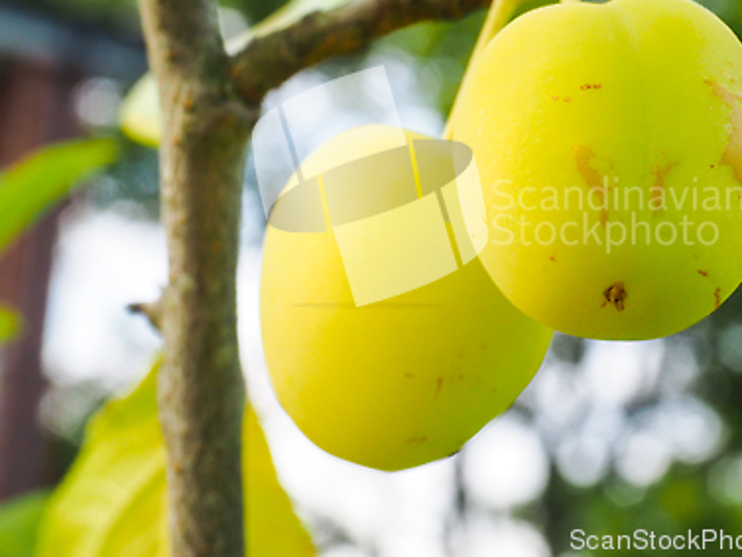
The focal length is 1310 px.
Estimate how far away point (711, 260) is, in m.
0.134
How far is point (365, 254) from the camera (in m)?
0.154
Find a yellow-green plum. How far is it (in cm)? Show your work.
Position in the image: (620, 162)
Opposite edges: (601, 4), (640, 335)
Apparent span = sqrt((640 - 601)^2 + (335 - 4)^2) = 333 px
Real span: about 3.4 cm
Depth = focal length * real span / apparent span = 1310 * 3.4 / 333 = 13.4 cm
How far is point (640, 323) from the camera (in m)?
0.136
